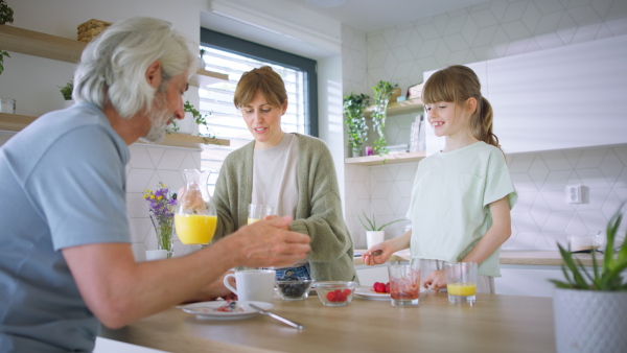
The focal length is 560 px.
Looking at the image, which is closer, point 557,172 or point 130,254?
point 130,254

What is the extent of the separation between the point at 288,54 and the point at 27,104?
222 centimetres

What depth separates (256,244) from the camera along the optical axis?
1.06 m

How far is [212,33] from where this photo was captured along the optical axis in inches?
151

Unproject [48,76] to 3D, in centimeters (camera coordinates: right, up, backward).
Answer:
(-129, 48, -273)

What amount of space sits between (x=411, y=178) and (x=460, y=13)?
1.31 m

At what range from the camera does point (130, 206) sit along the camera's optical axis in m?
3.00

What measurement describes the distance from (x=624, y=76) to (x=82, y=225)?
316 centimetres

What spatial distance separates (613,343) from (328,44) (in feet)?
12.5

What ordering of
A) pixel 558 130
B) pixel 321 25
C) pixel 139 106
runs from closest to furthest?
pixel 139 106 → pixel 558 130 → pixel 321 25

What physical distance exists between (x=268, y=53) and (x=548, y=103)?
6.60ft

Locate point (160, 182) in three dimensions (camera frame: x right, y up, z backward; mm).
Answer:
(-852, -32, -3133)

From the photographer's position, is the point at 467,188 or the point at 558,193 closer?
the point at 467,188

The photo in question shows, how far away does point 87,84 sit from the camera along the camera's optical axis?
44.8 inches

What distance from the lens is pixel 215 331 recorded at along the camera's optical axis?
3.64 feet

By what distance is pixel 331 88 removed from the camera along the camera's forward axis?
4555mm

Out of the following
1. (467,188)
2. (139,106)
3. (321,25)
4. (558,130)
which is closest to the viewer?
(139,106)

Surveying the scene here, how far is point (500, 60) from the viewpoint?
359 centimetres

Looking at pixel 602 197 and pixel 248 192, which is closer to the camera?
pixel 248 192

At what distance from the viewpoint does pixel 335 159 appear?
4508 millimetres

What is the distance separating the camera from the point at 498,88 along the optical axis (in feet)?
11.8

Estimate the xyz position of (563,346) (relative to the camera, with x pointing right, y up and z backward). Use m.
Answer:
(0.36, -0.25, -0.82)

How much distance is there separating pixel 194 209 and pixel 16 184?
59cm
